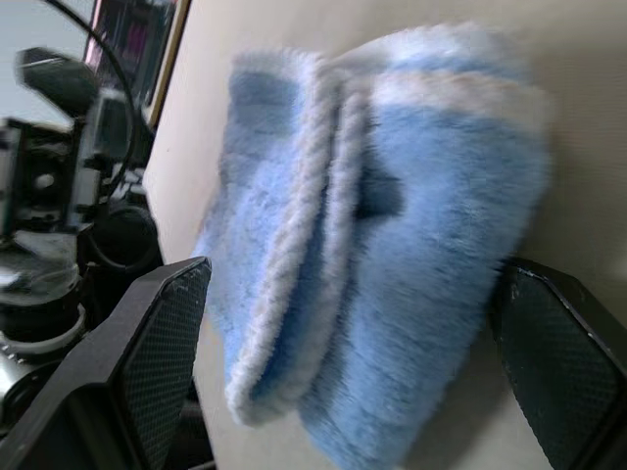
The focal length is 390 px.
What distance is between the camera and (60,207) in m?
0.202

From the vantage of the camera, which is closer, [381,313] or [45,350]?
[381,313]

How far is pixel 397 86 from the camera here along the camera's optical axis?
88 mm

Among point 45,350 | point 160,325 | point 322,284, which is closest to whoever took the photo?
point 160,325

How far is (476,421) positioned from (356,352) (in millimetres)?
34

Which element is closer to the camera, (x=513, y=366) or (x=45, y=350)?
(x=513, y=366)

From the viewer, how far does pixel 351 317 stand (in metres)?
0.093

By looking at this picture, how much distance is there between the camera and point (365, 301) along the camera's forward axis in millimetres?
89

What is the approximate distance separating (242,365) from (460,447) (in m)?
0.059

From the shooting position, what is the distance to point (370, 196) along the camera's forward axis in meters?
0.092

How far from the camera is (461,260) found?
0.077 metres

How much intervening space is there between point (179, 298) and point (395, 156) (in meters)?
0.055

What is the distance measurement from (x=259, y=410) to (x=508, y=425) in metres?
0.061

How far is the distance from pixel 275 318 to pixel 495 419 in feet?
0.187

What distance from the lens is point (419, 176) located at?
0.269 ft

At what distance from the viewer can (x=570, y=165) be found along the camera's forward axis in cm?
8.3

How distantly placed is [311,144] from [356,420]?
0.067 meters

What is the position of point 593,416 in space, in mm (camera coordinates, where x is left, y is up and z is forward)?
(-46, -29, 61)

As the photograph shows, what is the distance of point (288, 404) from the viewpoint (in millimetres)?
102

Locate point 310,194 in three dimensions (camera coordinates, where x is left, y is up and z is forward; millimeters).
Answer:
(0, 10, 95)

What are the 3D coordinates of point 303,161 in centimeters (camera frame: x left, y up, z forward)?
(0.1, 1.8, 9.6)

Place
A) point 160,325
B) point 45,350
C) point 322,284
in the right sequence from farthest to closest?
point 45,350 > point 322,284 > point 160,325
